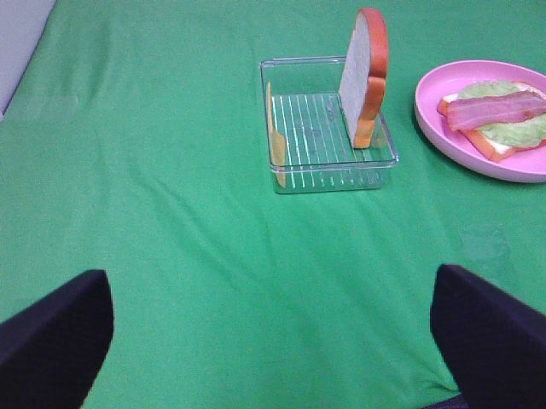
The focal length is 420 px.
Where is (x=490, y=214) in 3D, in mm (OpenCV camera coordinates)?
(231, 30, 447)

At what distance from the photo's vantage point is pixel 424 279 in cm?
39.8

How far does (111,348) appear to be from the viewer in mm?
353

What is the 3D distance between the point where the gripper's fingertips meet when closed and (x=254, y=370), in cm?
25.2

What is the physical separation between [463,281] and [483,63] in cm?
55.8

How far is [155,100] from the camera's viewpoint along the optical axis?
22.03 inches

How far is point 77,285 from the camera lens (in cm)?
10.4

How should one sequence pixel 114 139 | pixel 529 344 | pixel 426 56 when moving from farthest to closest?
1. pixel 426 56
2. pixel 114 139
3. pixel 529 344

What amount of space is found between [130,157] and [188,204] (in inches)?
4.03

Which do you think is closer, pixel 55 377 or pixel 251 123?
pixel 55 377

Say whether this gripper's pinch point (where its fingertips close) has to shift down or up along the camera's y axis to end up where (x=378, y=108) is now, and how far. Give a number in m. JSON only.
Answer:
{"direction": "up", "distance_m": 0.116}

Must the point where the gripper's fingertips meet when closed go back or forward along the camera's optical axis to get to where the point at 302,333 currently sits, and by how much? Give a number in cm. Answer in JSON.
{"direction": "forward", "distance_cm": 24.2}

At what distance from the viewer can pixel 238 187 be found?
46.5 centimetres

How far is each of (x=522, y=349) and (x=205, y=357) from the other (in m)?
0.31

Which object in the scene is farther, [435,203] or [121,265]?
[435,203]

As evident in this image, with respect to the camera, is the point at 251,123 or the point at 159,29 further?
the point at 159,29

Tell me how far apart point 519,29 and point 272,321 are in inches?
24.92

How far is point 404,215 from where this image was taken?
44.5cm

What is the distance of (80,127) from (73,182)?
0.09 m

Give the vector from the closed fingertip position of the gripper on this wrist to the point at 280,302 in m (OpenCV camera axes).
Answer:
(0.008, 0.074, 0.259)

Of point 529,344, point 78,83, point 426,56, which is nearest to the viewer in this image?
point 529,344

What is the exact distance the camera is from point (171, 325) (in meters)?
0.37

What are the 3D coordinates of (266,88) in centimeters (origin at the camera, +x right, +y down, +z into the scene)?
(-0.6, -12.7, 54.6)

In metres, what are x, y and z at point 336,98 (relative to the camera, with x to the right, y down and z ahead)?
(0.088, -0.118, 0.567)

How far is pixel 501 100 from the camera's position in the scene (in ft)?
1.68

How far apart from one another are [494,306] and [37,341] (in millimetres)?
96

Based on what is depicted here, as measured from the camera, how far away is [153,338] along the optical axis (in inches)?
14.11
